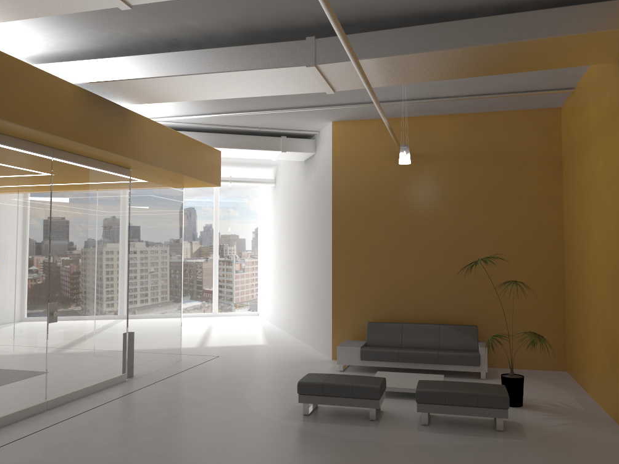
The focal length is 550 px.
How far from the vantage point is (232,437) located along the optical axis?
5.78m

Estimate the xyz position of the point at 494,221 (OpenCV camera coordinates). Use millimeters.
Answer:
(3249, -190, 9596)

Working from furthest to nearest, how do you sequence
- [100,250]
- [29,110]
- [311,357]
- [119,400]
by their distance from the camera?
1. [311,357]
2. [100,250]
3. [119,400]
4. [29,110]

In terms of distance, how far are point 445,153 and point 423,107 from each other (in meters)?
0.97

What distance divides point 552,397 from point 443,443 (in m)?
2.74

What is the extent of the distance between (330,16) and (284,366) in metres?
6.76

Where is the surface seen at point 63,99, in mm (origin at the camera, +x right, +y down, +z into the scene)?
(-2882, -1561, 6423)

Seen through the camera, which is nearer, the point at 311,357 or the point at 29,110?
the point at 29,110

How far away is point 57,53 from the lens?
701 cm

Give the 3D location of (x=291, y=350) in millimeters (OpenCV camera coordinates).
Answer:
(-366, 2431, 11211)

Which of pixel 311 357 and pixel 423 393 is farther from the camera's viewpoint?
pixel 311 357

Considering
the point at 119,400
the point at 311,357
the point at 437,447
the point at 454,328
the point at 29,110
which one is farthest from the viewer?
the point at 311,357

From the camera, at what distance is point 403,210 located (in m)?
10.0

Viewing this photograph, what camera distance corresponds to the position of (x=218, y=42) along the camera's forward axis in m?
6.63

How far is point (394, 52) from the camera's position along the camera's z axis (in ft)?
19.0

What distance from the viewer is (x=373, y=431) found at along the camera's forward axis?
19.7ft

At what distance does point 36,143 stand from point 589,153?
7.21 metres

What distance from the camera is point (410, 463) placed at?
5.06 metres

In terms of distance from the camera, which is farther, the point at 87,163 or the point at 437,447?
the point at 87,163

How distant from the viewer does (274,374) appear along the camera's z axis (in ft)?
29.2

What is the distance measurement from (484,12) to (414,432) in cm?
457

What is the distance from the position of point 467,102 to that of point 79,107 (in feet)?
19.7

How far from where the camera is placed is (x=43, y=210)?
6.79 m
